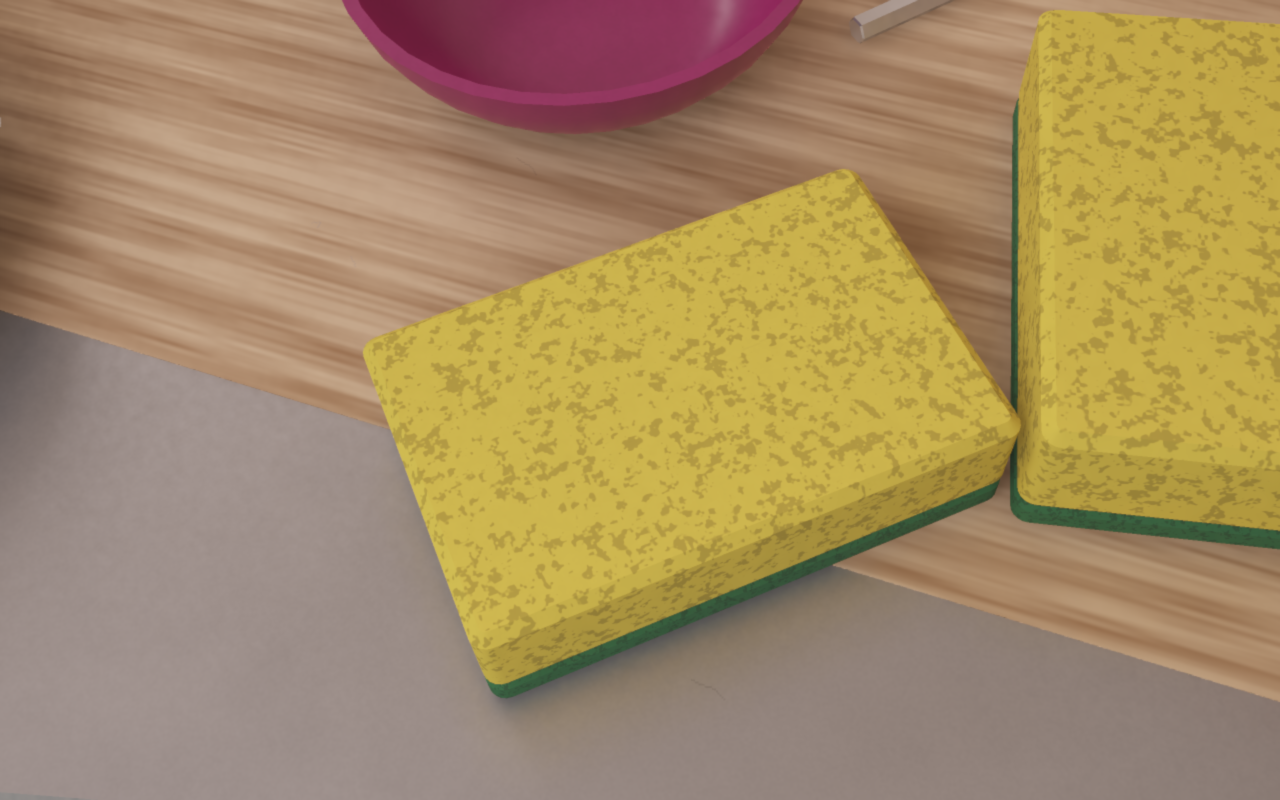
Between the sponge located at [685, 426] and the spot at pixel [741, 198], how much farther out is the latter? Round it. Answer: It's 6 cm deeper.
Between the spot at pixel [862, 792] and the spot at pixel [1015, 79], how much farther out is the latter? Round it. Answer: It's 8 cm deeper.
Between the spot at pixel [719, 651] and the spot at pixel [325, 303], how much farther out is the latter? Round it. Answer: It's 4 cm deeper.
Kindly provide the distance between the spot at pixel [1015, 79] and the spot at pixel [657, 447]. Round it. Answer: Straight line: 13 cm.
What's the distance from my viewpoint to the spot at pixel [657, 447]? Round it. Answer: Roughly 22 cm from the viewpoint.
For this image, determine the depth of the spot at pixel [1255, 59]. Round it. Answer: About 25 cm from the camera.
